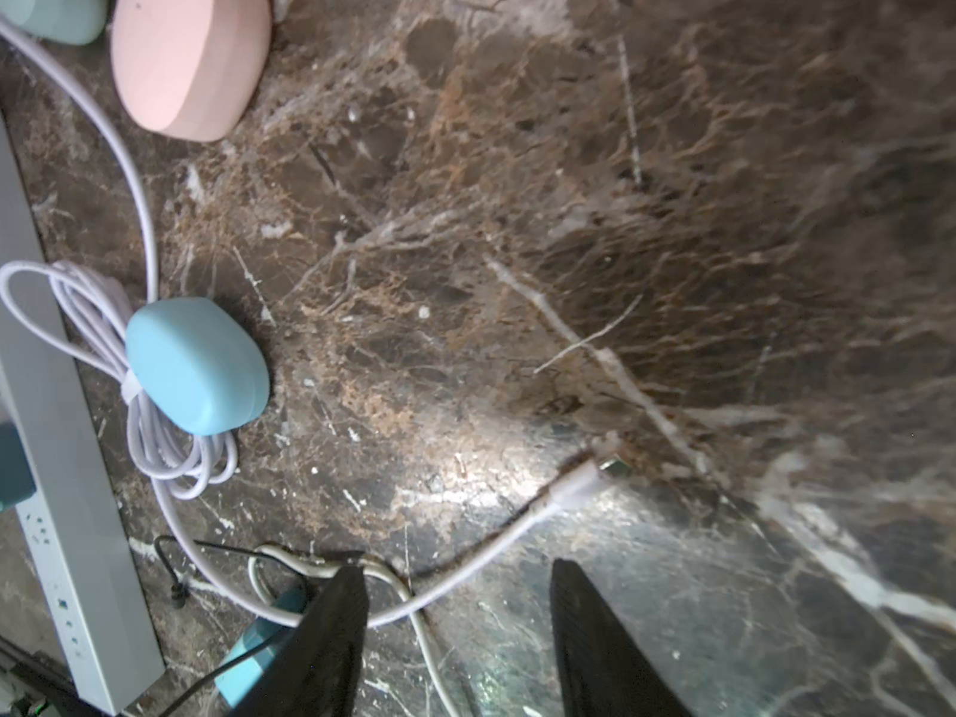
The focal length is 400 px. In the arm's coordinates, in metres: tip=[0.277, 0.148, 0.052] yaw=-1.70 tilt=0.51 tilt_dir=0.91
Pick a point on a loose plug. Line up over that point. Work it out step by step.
Loose plug: pixel (588, 481)
Going straight down, the gripper lands at: (515, 494)
Gap right in the image ~ 0.023 m
Gap up in the image ~ 0.014 m
Image right, in the arm's axes = (cos(yaw), sin(yaw)) = (cos(-1.70), sin(-1.70)) = (-0.129, -0.992)
Image up, in the arm's axes = (-sin(yaw), cos(yaw)) = (0.992, -0.129)
Move = gap right * image right + gap up * image up = 0.023 * (-0.129, -0.992) + 0.014 * (0.992, -0.129) = (0.011, -0.025) m
New position = tip + move = (0.277, 0.148) + (0.011, -0.025) = (0.288, 0.123) m
Distance to move = sqrt(0.011**2 + (-0.025)**2) = 0.027 m
Lined up before moving (within 0.02 m)? 0.027 >= 0.02, so no
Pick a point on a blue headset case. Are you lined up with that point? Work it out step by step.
Blue headset case: pixel (195, 367)
Going straight down, the gripper lands at: (515, 494)
Gap right in the image ~ -0.113 m
Gap up in the image ~ 0.035 m
Image right, in the arm's axes = (cos(yaw), sin(yaw)) = (cos(-1.70), sin(-1.70)) = (-0.129, -0.992)
Image up, in the arm's axes = (-sin(yaw), cos(yaw)) = (0.992, -0.129)
Move = gap right * image right + gap up * image up = -0.113 * (-0.129, -0.992) + 0.035 * (0.992, -0.129) = (0.049, 0.108) m
New position = tip + move = (0.277, 0.148) + (0.049, 0.108) = (0.326, 0.256) m
Distance to move = sqrt(0.049**2 + 0.108**2) = 0.119 m
Lined up (within 0.02 m)? 0.119 >= 0.02, so no
